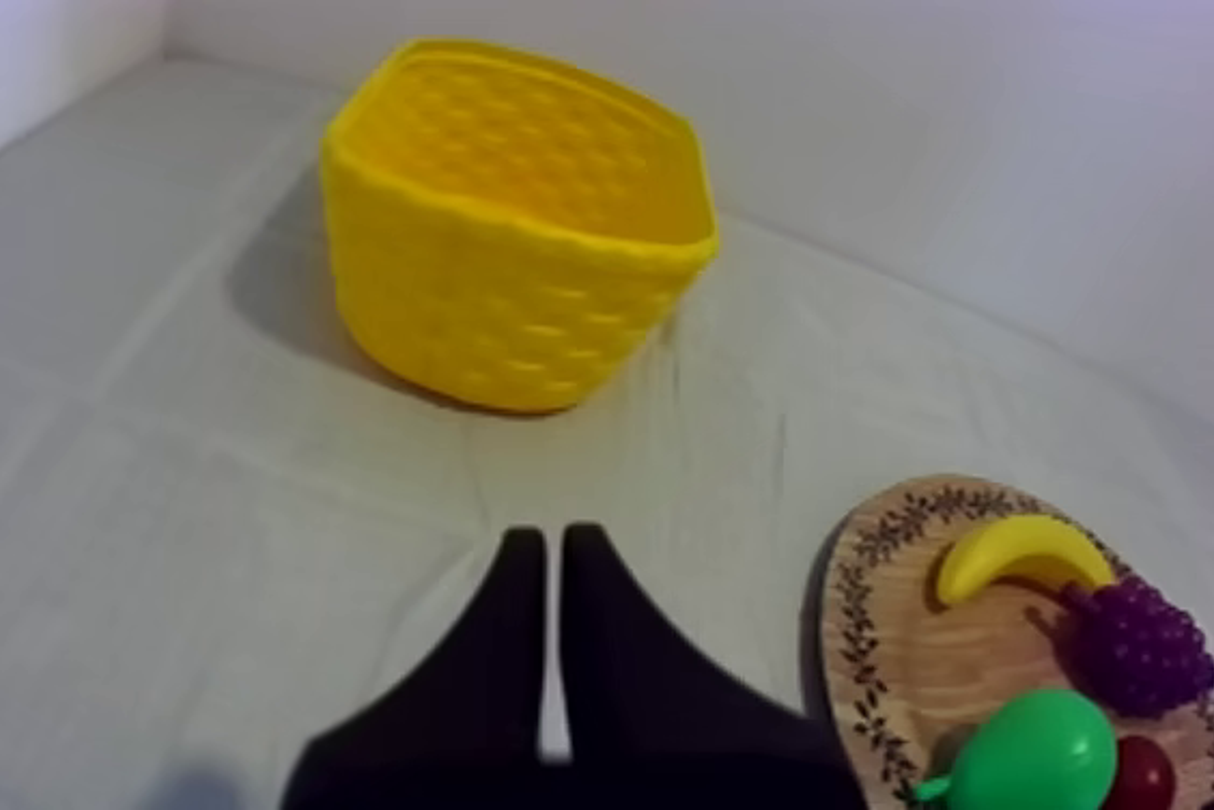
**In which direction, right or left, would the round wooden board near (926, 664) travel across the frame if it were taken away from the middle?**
Right

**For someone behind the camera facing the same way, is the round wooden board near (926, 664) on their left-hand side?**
No

